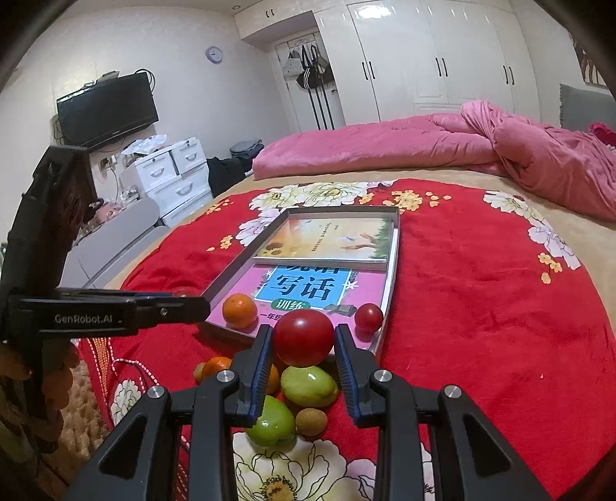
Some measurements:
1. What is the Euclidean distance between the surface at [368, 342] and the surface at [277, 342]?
13.0 centimeters.
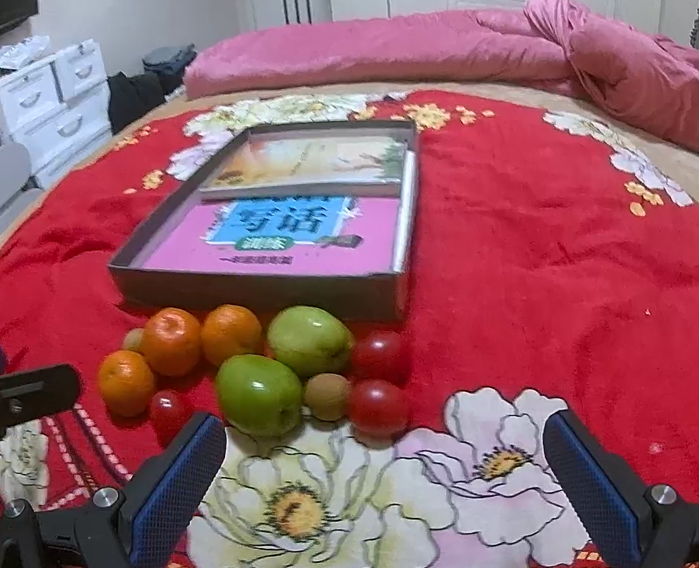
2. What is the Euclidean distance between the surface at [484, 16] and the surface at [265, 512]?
138.0 centimeters.
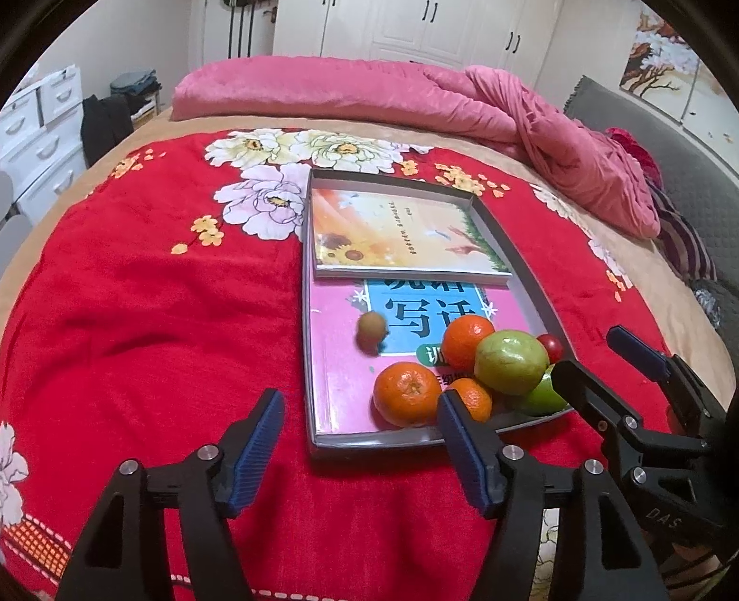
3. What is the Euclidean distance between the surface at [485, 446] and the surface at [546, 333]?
21.7 centimeters.
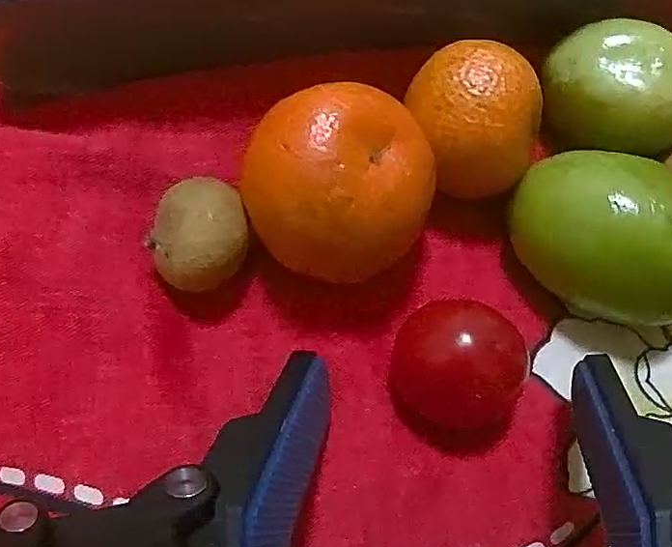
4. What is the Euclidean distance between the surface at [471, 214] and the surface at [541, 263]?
2.3 centimeters.
